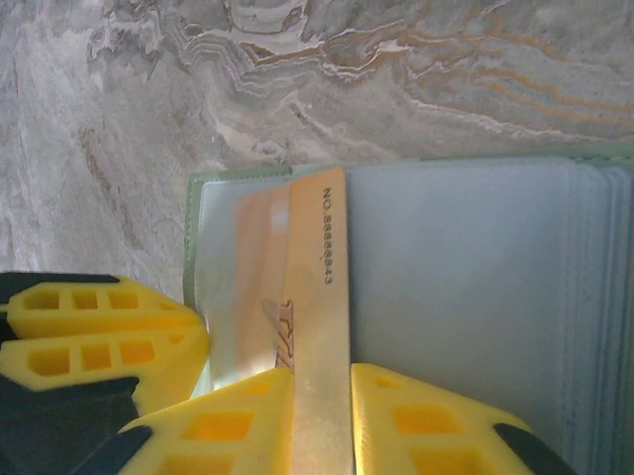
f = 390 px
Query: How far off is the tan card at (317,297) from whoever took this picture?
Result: 0.108 meters
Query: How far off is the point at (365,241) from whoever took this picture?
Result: 0.103 meters
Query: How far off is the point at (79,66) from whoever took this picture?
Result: 0.268 meters
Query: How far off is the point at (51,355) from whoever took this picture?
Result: 0.113 meters
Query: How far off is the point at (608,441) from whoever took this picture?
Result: 0.072 meters
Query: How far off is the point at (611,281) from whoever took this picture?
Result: 0.071 meters
